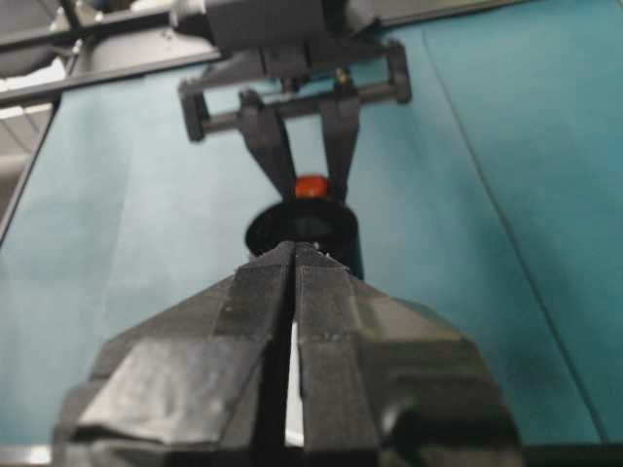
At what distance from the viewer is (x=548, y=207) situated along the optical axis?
501 millimetres

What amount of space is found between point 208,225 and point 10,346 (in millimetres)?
192

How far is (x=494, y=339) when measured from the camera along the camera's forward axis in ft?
1.37

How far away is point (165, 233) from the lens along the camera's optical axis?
1.817ft

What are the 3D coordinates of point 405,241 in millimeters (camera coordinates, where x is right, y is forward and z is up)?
(66, 499, 16)

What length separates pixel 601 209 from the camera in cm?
49.1

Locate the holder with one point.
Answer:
(304, 233)

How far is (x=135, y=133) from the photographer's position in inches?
27.19

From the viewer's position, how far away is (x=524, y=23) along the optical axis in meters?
0.73

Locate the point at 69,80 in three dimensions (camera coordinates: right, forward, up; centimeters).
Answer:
(-33.9, 80.5, 24.3)

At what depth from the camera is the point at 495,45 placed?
0.71 m

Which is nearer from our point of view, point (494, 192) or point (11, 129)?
point (494, 192)

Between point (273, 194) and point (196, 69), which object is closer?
point (273, 194)

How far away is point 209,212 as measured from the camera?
0.57m

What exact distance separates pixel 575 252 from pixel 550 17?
16.07 inches

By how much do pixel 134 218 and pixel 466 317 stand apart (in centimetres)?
32.6

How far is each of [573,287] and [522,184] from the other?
123mm

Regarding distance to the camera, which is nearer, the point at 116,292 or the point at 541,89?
the point at 116,292
